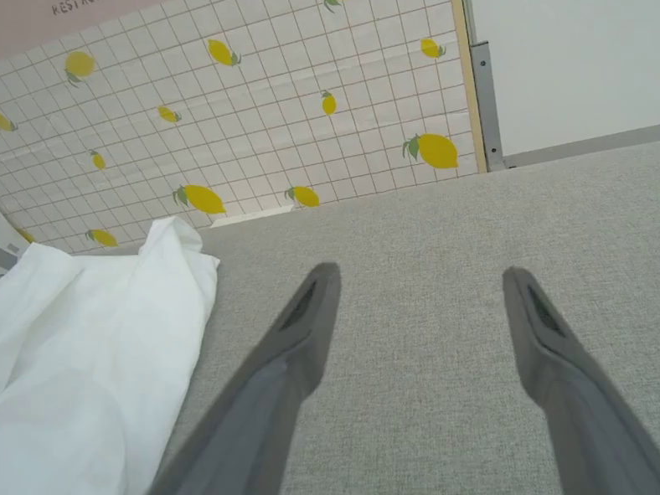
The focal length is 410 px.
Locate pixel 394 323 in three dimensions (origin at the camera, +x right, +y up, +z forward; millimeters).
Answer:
(40, -47, 251)

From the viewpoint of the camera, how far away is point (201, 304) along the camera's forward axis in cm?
31.2

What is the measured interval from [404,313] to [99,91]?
96.4cm

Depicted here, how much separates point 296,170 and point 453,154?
0.361 metres

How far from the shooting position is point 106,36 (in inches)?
34.91

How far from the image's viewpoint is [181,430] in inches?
9.56

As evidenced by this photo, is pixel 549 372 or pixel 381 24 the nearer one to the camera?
pixel 549 372

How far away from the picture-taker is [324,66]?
824 millimetres

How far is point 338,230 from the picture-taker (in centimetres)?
38.0

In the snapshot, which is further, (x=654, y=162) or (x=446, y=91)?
(x=446, y=91)

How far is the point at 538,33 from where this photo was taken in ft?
2.715

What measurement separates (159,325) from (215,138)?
750 millimetres

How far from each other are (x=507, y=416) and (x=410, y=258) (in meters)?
0.144

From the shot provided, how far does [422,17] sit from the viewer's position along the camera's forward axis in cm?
73.0

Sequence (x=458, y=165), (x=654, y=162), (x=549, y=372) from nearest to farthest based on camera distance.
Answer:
(x=549, y=372) < (x=654, y=162) < (x=458, y=165)

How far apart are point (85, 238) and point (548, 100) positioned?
1.257 metres

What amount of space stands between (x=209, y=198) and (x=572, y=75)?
0.914 metres

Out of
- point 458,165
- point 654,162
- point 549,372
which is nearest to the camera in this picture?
point 549,372

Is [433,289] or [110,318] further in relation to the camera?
[110,318]

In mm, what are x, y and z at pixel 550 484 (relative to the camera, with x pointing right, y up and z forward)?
(86, -94, 150)

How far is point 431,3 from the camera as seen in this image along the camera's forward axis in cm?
71.5

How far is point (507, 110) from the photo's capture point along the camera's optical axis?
93.4cm

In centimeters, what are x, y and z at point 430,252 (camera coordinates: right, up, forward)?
(7.6, -0.4, 30.0)
